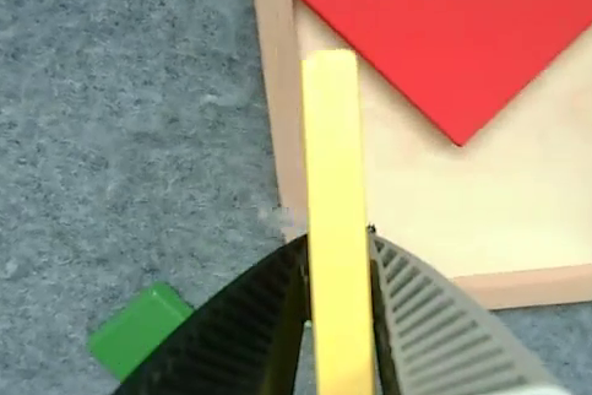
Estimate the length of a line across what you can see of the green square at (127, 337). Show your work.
True size ≈ 3.8 cm
Edges: (101, 363), (174, 291)
Size in pixels = sqrt((174 - 101)^2 + (363 - 291)^2) = 103 px
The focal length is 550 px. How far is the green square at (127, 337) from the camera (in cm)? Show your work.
Depth = focal length * true size / size in pixels = 550 * 3.8 / 103 = 20.3 cm
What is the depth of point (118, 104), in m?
0.175
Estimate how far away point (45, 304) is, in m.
0.198
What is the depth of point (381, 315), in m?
0.105
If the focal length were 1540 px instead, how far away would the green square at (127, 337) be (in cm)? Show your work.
Depth = focal length * true size / size in pixels = 1540 * 3.8 / 103 = 56.8 cm
